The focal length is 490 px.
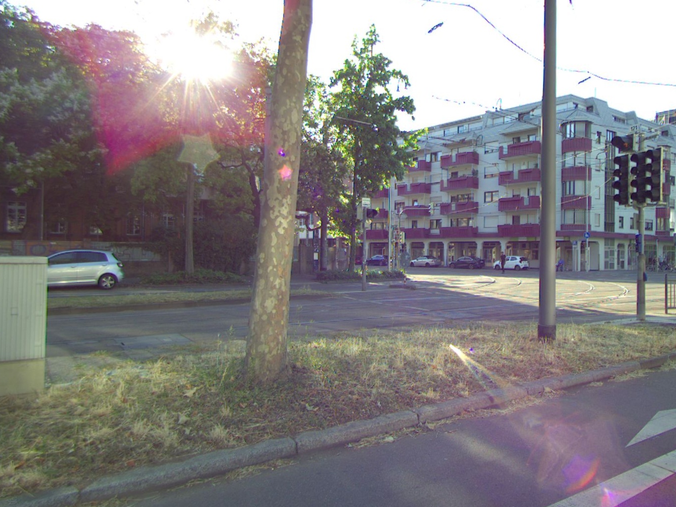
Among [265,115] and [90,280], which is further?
[90,280]

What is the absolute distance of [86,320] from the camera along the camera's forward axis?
10702 millimetres

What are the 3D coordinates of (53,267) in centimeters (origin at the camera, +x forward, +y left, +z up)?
(1941, 1074, -51)

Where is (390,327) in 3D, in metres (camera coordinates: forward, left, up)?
(8.73, -0.95, -1.28)

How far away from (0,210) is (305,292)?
3343cm

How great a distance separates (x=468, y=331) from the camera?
7.60 m

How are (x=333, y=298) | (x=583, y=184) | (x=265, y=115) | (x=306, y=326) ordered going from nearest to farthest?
1. (x=265, y=115)
2. (x=306, y=326)
3. (x=333, y=298)
4. (x=583, y=184)

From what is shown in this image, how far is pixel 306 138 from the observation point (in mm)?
25534

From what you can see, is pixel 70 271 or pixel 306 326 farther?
pixel 70 271

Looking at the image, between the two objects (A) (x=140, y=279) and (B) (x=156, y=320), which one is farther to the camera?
(A) (x=140, y=279)

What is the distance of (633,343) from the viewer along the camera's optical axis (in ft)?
21.8

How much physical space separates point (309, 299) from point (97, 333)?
22.5 ft

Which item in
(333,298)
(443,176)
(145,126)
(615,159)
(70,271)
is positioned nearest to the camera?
(615,159)

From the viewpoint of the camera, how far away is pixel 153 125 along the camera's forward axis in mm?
19440

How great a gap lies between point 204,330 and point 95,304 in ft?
15.2

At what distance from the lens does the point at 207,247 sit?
27.7 metres

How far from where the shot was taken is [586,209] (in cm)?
4846

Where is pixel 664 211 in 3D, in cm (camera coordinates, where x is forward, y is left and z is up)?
(5635, -3942, 484)

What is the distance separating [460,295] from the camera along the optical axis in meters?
16.3

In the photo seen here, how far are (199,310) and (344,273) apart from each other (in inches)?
589

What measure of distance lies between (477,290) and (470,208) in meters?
39.9

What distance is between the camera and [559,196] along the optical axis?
48.3m

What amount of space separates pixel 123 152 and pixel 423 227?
39162 mm
